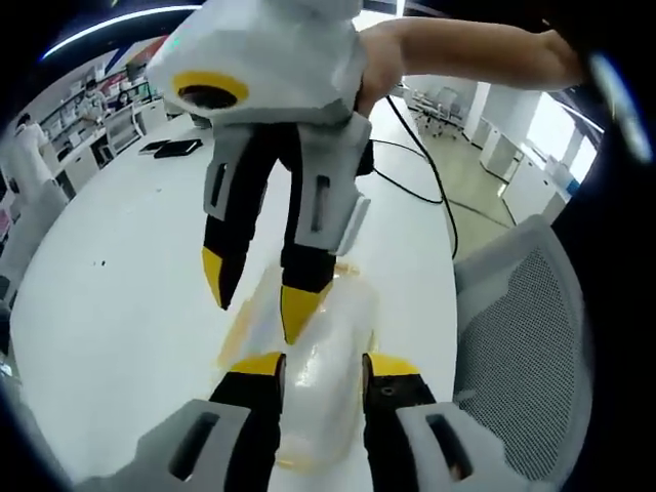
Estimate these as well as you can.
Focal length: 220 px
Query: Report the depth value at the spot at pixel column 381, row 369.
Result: Approximately 8.7 centimetres
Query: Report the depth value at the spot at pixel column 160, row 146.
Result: Approximately 50.1 centimetres
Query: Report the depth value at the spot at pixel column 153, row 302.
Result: Approximately 21.8 centimetres
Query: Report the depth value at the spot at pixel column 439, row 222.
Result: Approximately 36.5 centimetres
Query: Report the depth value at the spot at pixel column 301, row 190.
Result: Approximately 9.9 centimetres
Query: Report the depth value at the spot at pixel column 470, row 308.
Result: Approximately 26.8 centimetres
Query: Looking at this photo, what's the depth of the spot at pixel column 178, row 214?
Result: Approximately 32.0 centimetres
